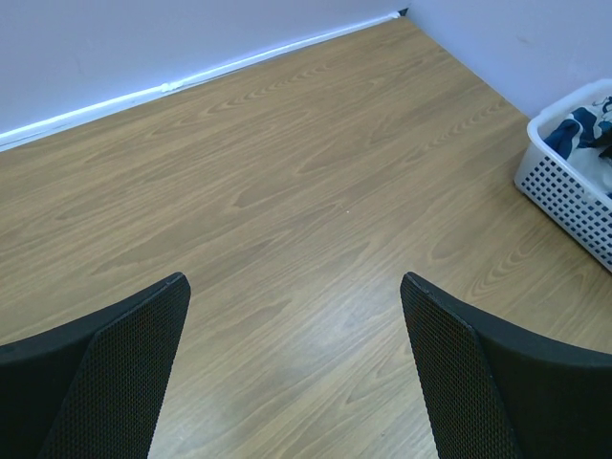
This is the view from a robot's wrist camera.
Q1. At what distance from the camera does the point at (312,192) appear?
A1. 53.3 cm

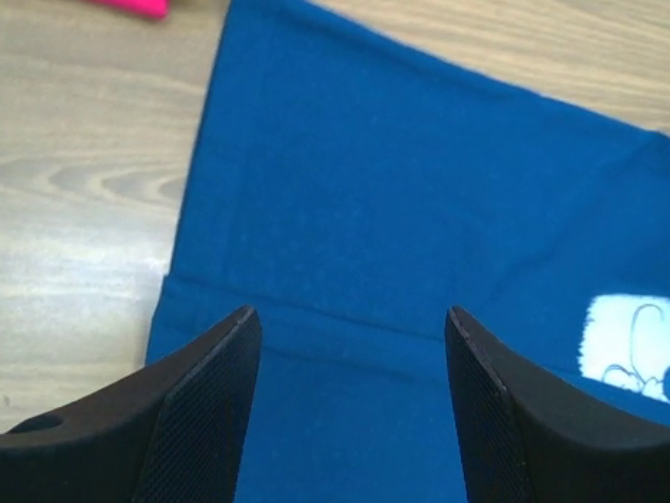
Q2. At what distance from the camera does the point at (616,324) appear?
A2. 37.0 cm

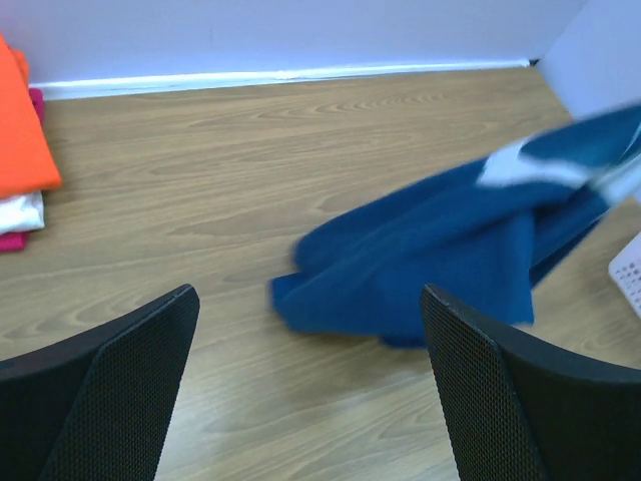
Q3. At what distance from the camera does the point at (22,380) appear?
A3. 6.5 cm

